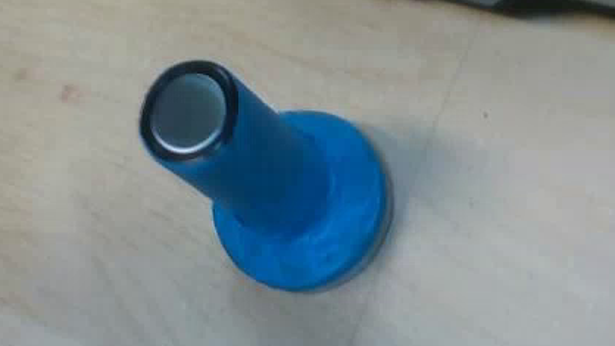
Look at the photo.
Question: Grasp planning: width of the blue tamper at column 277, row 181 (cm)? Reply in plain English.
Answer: To grasp the blue tamper at column 277, row 181, the gripper must open about 4.2 cm.

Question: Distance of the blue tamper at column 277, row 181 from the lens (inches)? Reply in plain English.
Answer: The blue tamper at column 277, row 181 sits 8.2 in from the camera.

